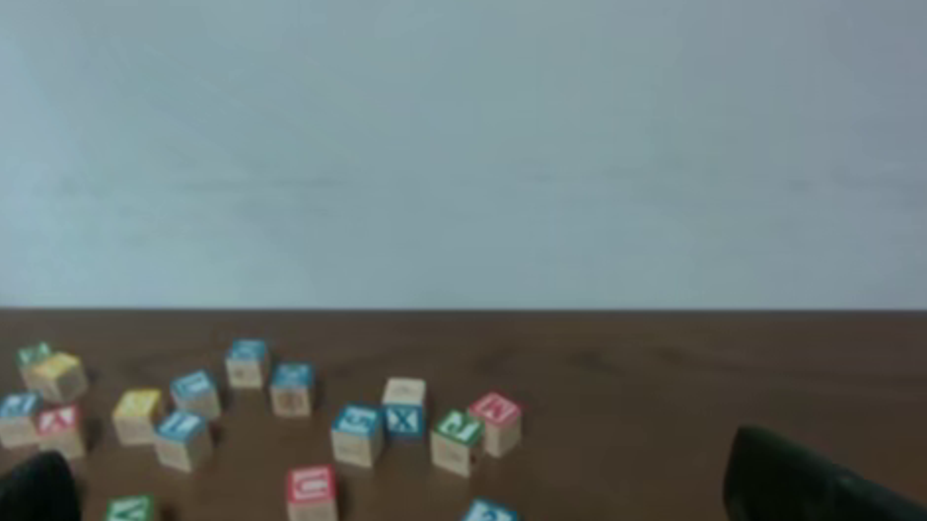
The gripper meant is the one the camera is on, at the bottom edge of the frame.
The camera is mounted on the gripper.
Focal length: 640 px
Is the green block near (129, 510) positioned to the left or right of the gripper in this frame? The answer is left.
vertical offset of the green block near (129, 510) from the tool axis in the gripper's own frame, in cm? It's 24.5 cm down in the gripper's frame.
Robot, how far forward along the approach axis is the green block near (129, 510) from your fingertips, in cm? 23.6 cm.
